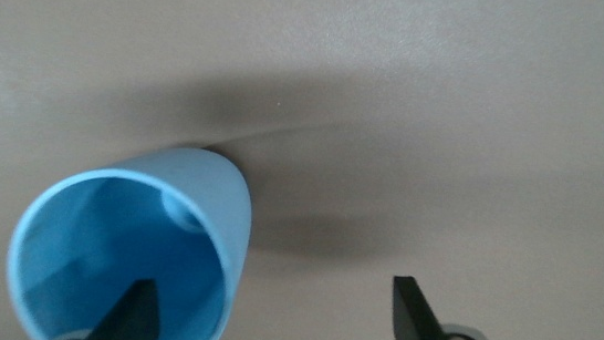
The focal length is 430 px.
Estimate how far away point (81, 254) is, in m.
0.190
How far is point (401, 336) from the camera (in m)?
0.137
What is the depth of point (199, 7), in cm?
24.2
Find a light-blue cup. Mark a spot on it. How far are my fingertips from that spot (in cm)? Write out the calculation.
Where the fingertips would meet: pixel (275, 288), depth ≈ 16.4 cm
Light-blue cup: pixel (164, 216), depth ≈ 25.8 cm
Forward = object depth - fingertip depth = 25.8 - 16.4 = 9.4 cm
Right of the fingertips ≈ -7.3 cm
Down from the fingertips ≈ -0.9 cm
Total distance = sqrt(forward^2 + right^2 + down^2) = sqrt(9.4^2 + (-7.3)^2 + (-0.9)^2) = 11.9 cm
